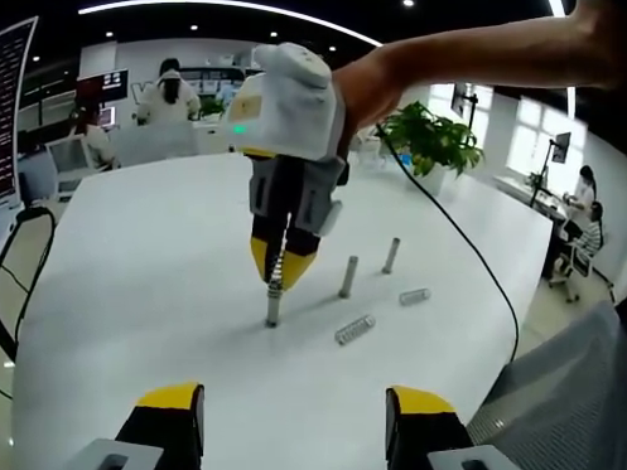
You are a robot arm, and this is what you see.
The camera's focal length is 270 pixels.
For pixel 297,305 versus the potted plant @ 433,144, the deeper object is the potted plant @ 433,144.
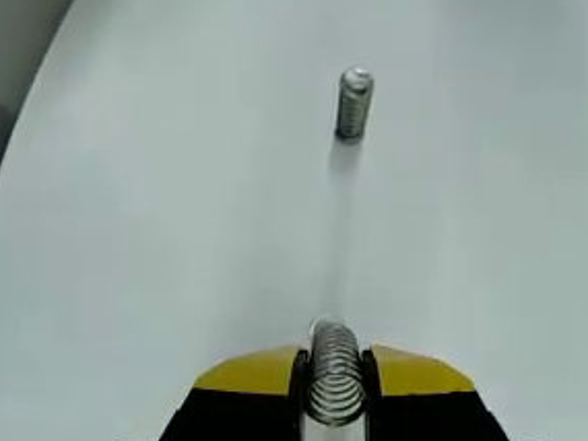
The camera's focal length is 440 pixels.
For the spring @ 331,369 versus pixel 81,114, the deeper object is pixel 81,114.
